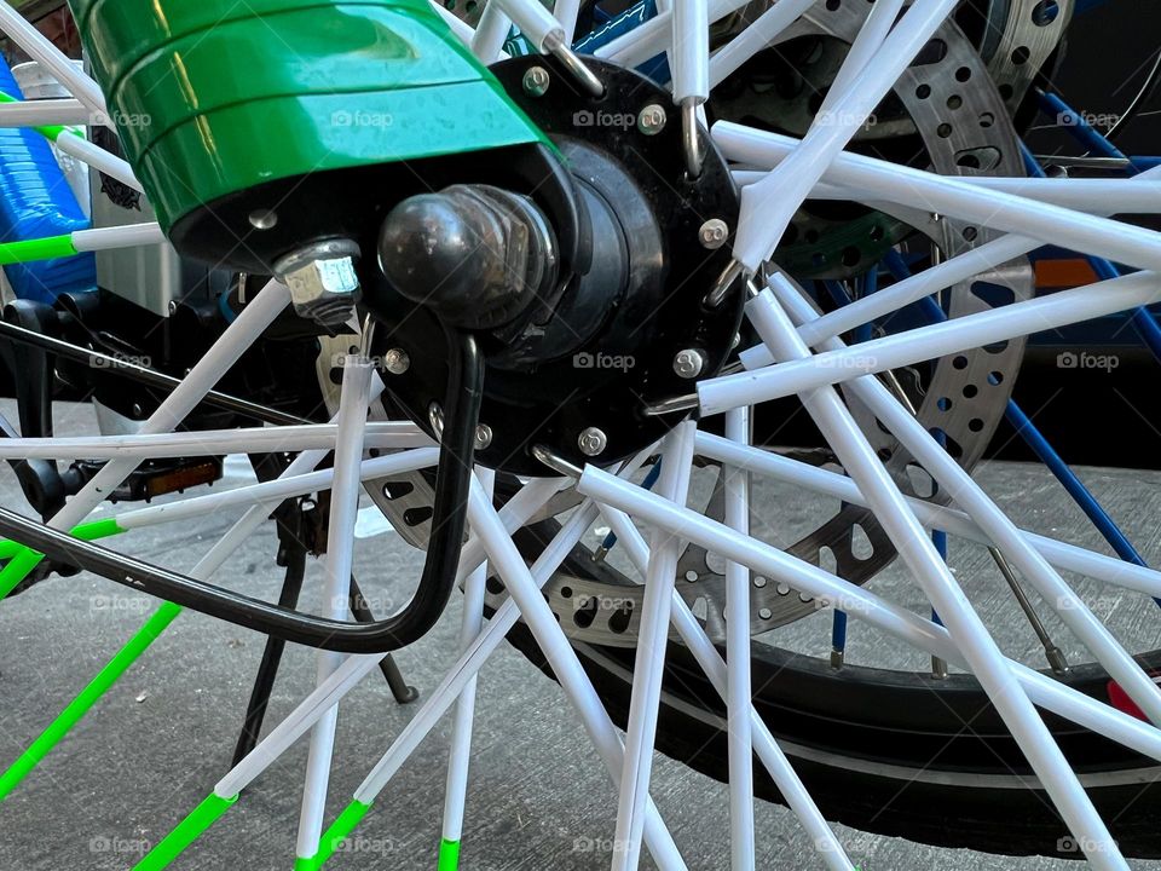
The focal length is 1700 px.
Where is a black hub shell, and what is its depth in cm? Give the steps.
Position in the image: (611, 315)
Endpoints: (513, 471), (669, 97)
Apparent span = √((669 - 513)² + (471 - 97)²) = 405 px
Actual span ≈ 9.8 cm
Distance from the camera = focal length · actual span / apparent span = 1700 · 9.8 / 405 = 41.1 cm
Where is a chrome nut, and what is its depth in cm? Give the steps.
Position in the image: (322, 281)
Endpoints: (312, 246), (333, 326)
Apparent span = √((333 - 312)² + (326 - 246)²) = 83 px
Actual span ≈ 1.8 cm
Distance from the camera = focal length · actual span / apparent span = 1700 · 1.8 / 83 = 36.9 cm
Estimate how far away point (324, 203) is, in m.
0.372
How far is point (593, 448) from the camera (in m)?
0.418
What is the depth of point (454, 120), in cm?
36.8
